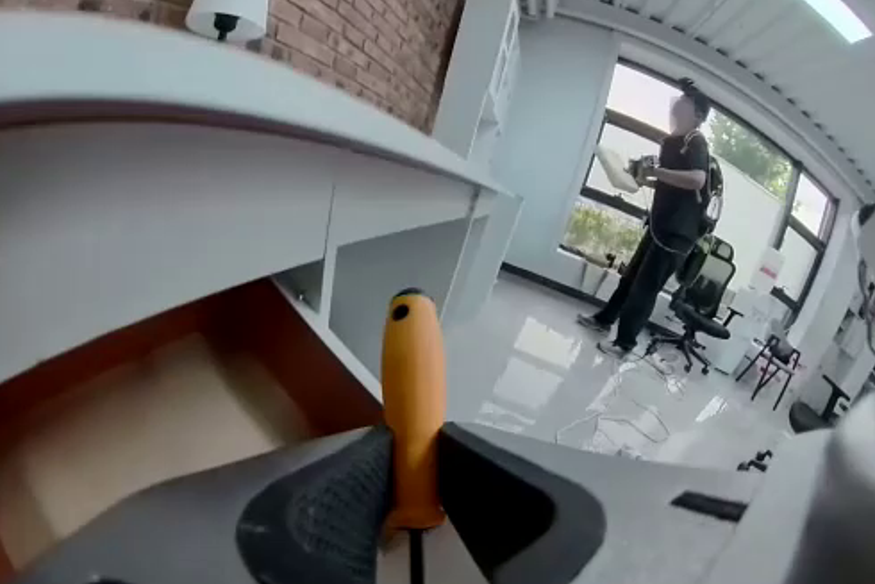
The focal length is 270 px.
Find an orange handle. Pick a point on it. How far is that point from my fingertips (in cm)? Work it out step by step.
Where the fingertips would meet: at (427, 416), depth ≈ 11.0 cm
Orange handle: at (413, 374), depth ≈ 10.3 cm
Forward = object depth - fingertip depth = 10.3 - 11.0 = -0.7 cm
Right of the fingertips ≈ -0.6 cm
Down from the fingertips ≈ -2.2 cm
Straight-line distance = √(forward² + right² + down²) = √((-0.7)² + (-0.6)² + (-2.2)²) = 2.4 cm
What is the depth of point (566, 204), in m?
2.365
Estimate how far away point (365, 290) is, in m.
0.871
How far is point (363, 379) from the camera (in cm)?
19.7
